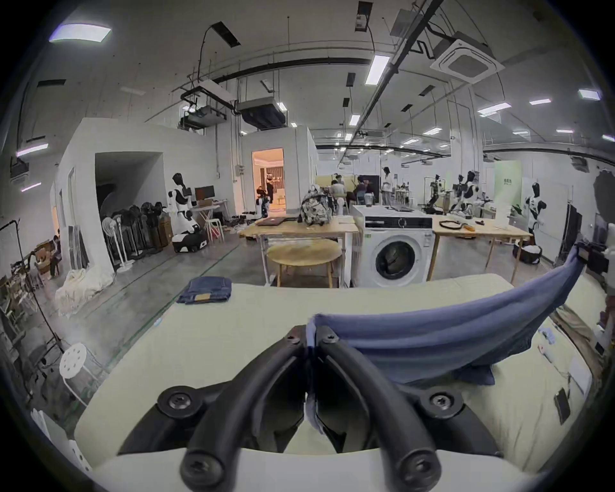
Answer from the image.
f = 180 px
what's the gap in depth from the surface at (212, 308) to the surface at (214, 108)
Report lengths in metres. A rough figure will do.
3.1 m

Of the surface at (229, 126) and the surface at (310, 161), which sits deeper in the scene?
The surface at (310, 161)

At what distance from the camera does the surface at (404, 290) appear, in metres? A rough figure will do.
0.8 m

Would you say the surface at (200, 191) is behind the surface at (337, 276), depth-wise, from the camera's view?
Yes

